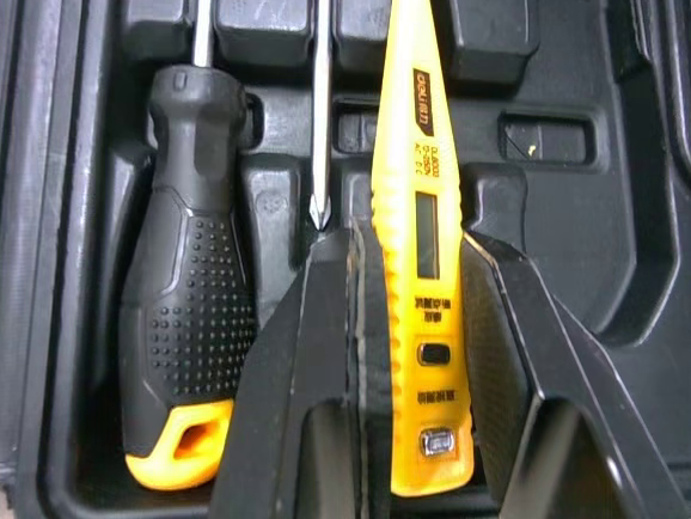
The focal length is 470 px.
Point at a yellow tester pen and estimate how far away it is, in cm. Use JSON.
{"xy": [421, 244], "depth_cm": 8.8}
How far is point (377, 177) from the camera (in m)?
0.095
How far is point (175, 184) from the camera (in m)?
0.092
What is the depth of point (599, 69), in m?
0.123
